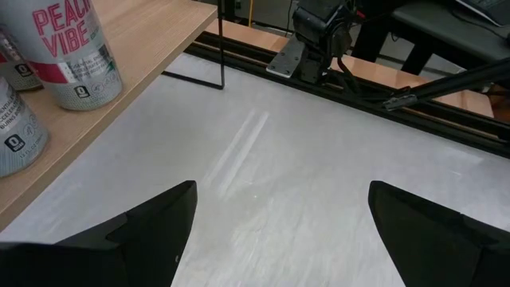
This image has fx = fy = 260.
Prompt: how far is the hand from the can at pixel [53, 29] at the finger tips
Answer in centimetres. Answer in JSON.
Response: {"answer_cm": 17.7}

